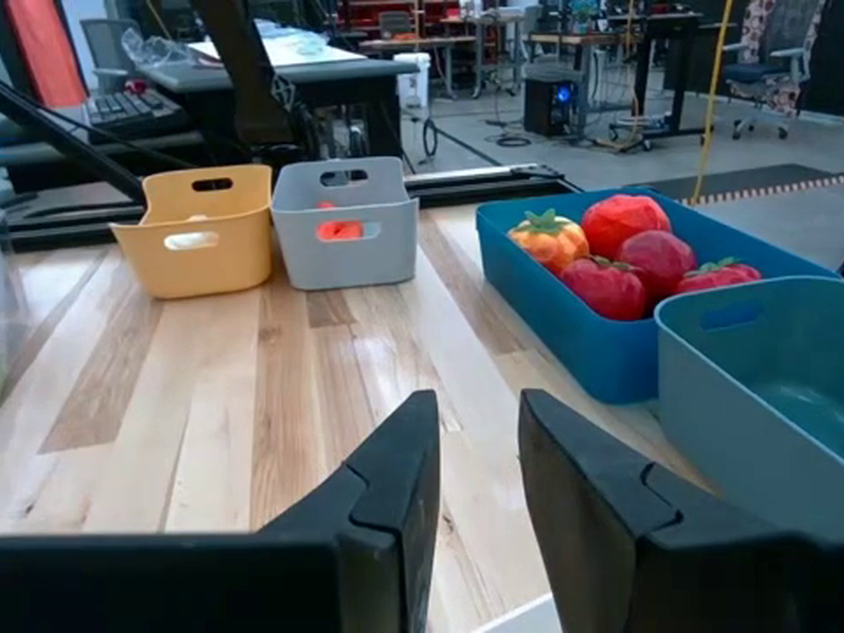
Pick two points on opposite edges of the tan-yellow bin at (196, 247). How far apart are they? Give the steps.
Physical size ≈ 13.3 cm
Edges: (116, 240), (270, 225)
Apparent size = √((270 − 116)² + (240 − 225)²) = 155 px
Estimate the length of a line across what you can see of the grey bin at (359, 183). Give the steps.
Physical size ≈ 12.5 cm
Edges: (277, 228), (416, 218)
Apparent size = √((416 − 277)² + (228 − 218)²) = 139 px
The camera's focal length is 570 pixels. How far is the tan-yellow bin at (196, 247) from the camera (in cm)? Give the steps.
Distance = focal length × physical size ÷ apparent size = 570 × 13.3 ÷ 155 = 48.9 cm
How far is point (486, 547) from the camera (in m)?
0.281
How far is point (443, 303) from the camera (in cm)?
51.8
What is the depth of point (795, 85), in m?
5.659
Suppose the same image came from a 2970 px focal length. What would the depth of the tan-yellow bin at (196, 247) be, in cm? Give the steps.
Distance = focal length × physical size ÷ apparent size = 2970 × 13.3 ÷ 155 = 254.8 cm
